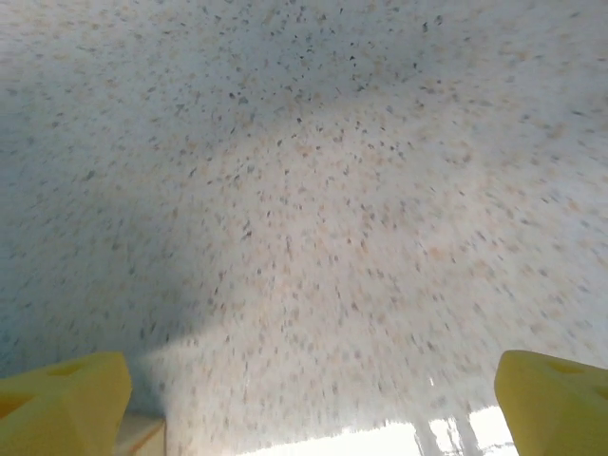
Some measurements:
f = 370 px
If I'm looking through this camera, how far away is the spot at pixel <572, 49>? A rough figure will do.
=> That's 16 centimetres.
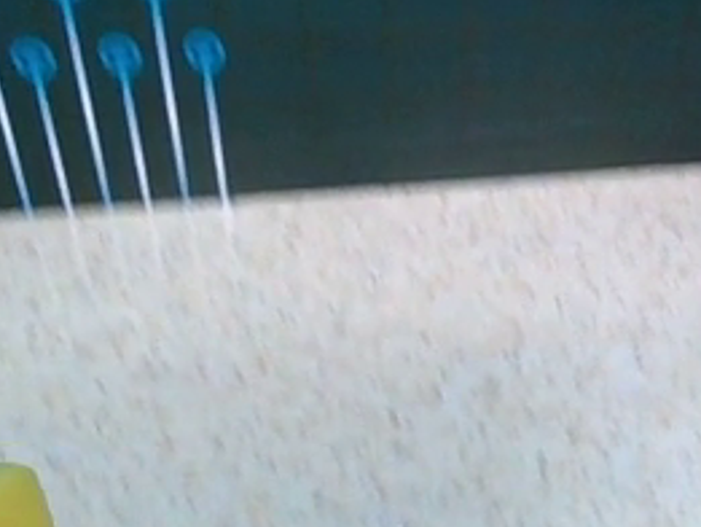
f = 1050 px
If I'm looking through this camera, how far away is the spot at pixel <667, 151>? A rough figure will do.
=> That's 54 centimetres.
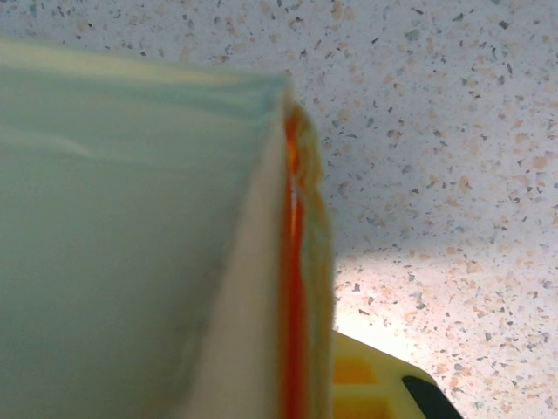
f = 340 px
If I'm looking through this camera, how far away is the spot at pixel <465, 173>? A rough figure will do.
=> That's 11 centimetres.
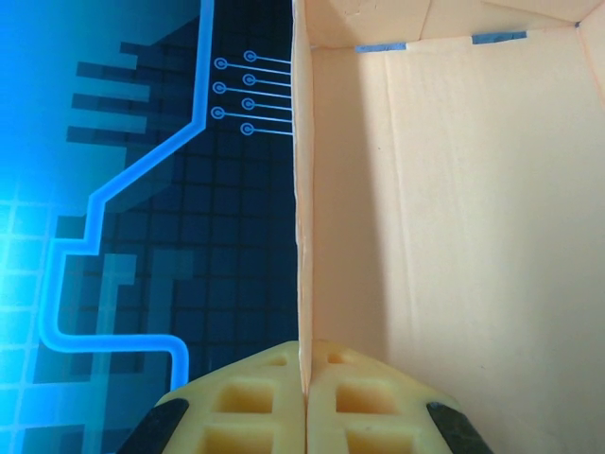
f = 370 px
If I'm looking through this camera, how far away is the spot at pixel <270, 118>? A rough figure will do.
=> That's 49 centimetres.
